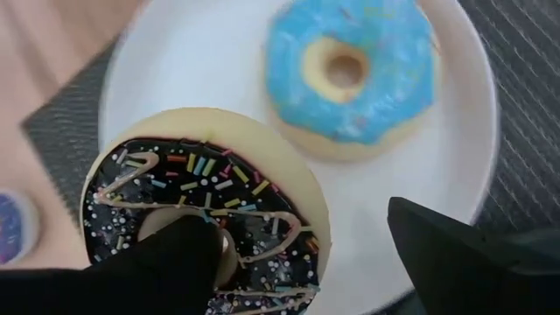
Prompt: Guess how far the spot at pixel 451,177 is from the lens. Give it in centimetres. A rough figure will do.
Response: 13 centimetres

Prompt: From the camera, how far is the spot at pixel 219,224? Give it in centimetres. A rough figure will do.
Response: 8 centimetres

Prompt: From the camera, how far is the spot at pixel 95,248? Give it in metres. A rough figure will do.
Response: 0.09 metres

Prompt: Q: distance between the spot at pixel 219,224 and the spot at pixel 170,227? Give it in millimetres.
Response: 13 millimetres

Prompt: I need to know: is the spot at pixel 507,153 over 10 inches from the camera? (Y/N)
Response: N

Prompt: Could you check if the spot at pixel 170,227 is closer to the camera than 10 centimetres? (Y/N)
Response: Y

